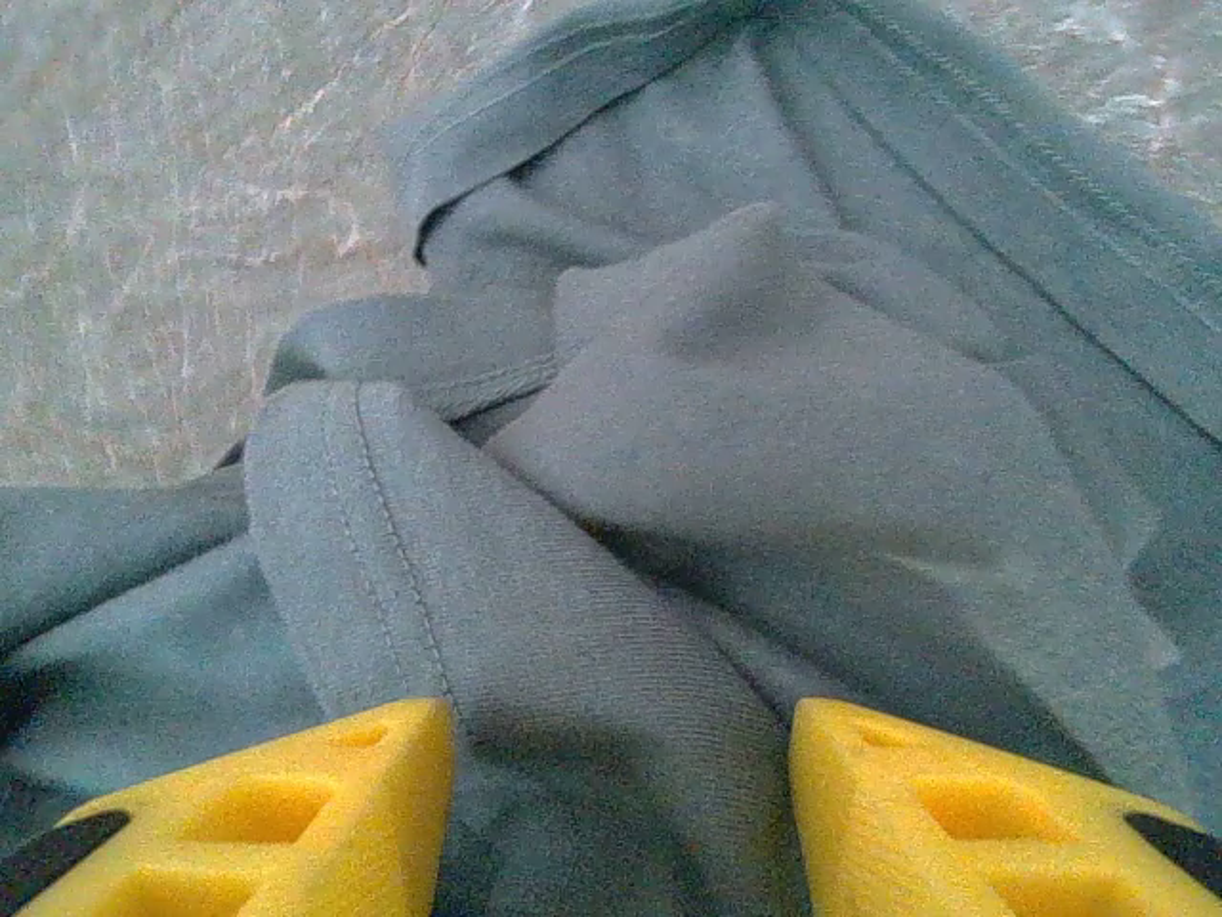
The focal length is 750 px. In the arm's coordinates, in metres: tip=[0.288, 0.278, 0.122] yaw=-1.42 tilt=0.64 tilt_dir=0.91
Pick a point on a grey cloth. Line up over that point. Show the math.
Grey cloth: at (799, 381)
Going straight down, the gripper lands at: (625, 730)
Offset right in the picture ~ 0.014 m
Offset up in the picture ~ 0.045 m
Picture right, in the arm's axes = (cos(yaw), sin(yaw)) = (cos(-1.42), sin(-1.42)) = (0.150, -0.989)
Picture up, in the arm's axes = (-sin(yaw), cos(yaw)) = (0.989, 0.150)
Move = offset right * picture right + offset up * picture up = 0.014 * (0.150, -0.989) + 0.045 * (0.989, 0.150) = (0.047, -0.007) m
New position = tip + move = (0.288, 0.278) + (0.047, -0.007) = (0.335, 0.271) m
Distance to move = sqrt(0.047**2 + (-0.007)**2) = 0.048 m
Lined up before the move (within 0.02 m)? 0.048 >= 0.02, so no
